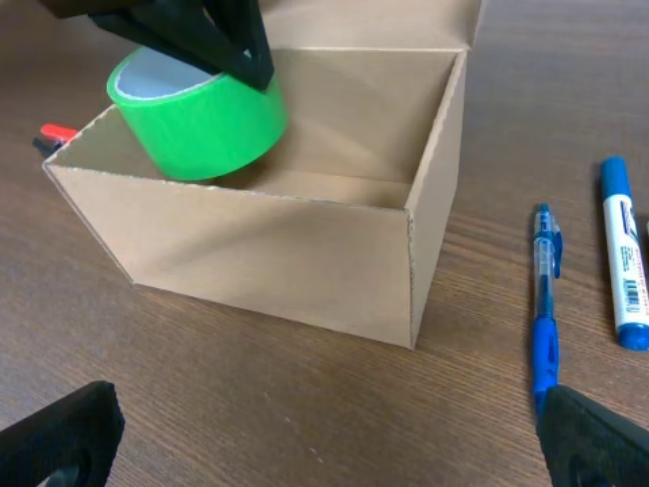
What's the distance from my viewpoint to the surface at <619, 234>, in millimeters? 244 millimeters
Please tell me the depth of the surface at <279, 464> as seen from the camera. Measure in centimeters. 20.9 centimeters
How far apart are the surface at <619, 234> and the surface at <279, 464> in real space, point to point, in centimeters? 22.2 centimeters
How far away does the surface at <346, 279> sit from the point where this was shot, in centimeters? 20.5 centimeters
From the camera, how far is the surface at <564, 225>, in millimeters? 274 millimeters
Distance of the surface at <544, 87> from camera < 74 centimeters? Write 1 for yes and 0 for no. 1
